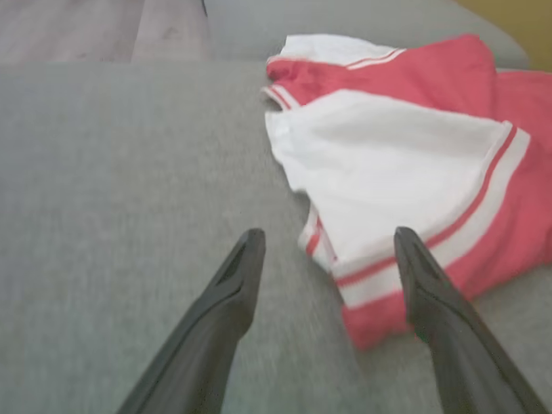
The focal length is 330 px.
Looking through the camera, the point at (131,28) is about 133.4 cm away.
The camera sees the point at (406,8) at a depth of 56.1 cm.
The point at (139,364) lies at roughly 11.0 cm from the camera.
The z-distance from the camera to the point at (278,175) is 17.4 cm.
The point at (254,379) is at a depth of 10.7 cm.
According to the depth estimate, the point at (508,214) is 13.4 cm from the camera.
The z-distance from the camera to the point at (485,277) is 12.0 cm.
